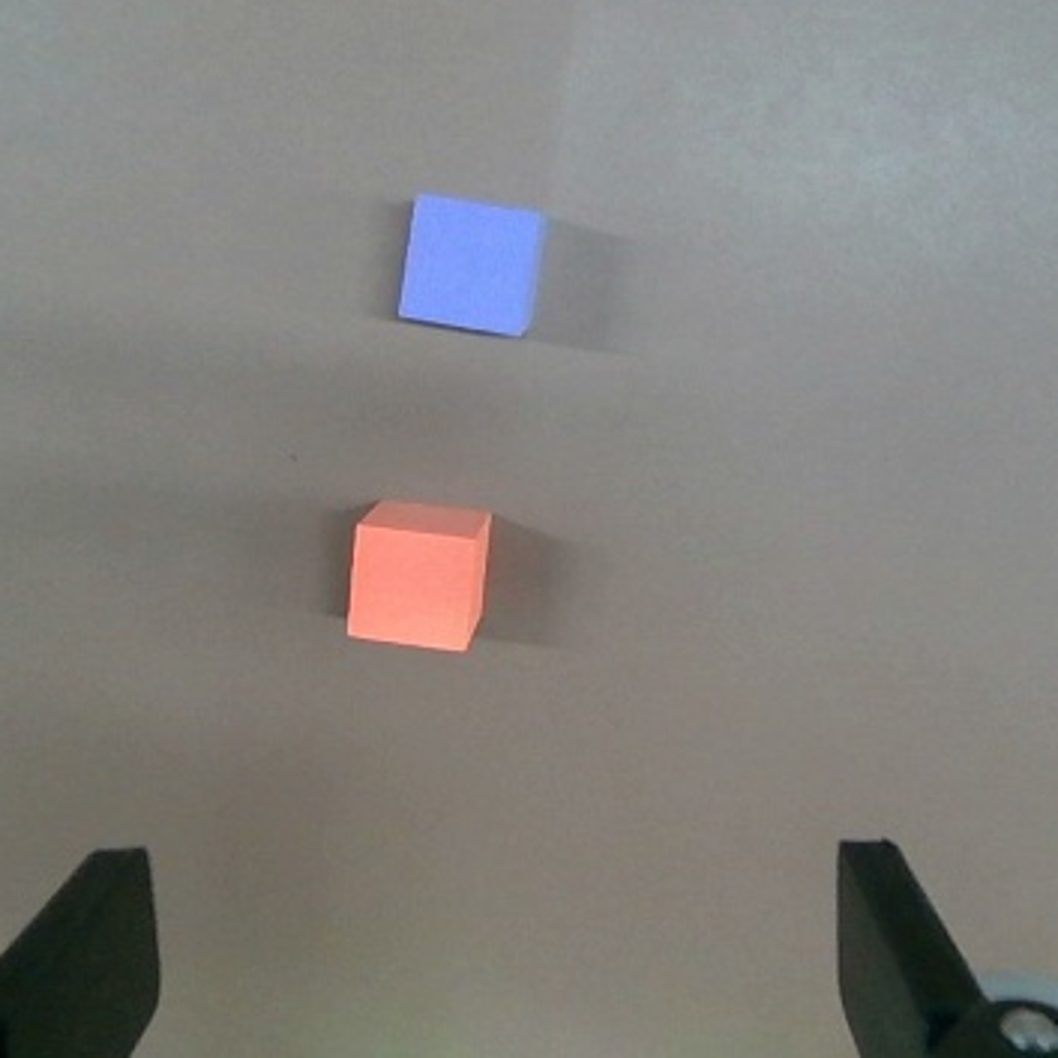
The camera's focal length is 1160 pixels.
<question>How far is the orange block from me, looking through this camera? Tell me briefly.</question>
<answer>Roughly 0.589 meters from the viewpoint.</answer>
<question>Quick one: is the sky-blue cube under 0.08 meters wide? Answer yes or no.</question>
<answer>yes</answer>
<question>the depth at the sky-blue cube? Tell me briefly.</question>
<answer>Roughly 0.561 meters.</answer>
